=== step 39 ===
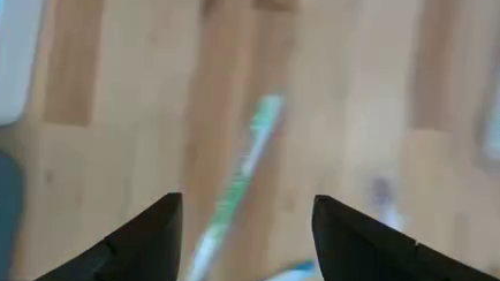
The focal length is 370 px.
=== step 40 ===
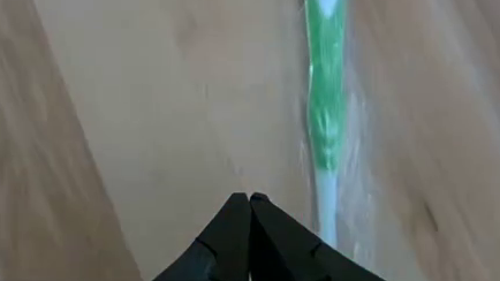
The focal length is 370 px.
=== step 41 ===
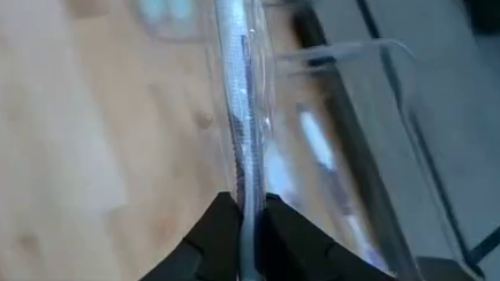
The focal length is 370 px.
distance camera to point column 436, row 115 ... 2.134 m
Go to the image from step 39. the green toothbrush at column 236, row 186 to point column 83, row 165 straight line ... 0.137 m
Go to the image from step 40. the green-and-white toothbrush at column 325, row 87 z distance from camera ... 0.127 m
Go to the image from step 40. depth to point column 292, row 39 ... 0.128 m
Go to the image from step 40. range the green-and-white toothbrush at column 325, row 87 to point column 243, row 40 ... 0.032 m
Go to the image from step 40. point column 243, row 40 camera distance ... 0.128 m
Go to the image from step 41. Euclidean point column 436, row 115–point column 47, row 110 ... 2.208 m
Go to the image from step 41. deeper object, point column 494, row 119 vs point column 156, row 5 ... point column 494, row 119
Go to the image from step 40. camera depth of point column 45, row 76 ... 0.126 m
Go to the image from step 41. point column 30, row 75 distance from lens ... 0.249 m
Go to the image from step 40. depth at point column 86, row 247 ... 0.121 m
